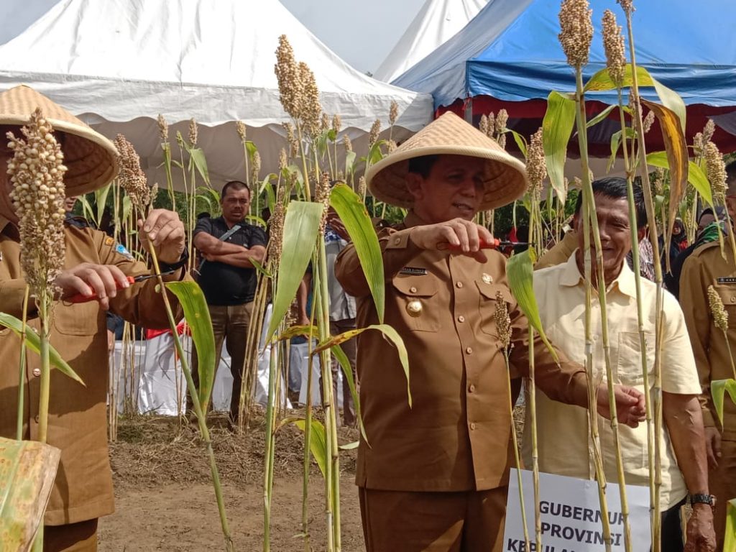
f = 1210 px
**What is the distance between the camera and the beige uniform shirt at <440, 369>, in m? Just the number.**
3.342

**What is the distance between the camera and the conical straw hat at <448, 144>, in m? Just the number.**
3.250

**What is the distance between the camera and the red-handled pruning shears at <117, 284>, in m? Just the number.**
2.693

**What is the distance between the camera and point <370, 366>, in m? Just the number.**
3.424

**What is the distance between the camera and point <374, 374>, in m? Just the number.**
3.405

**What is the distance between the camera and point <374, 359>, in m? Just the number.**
3.413

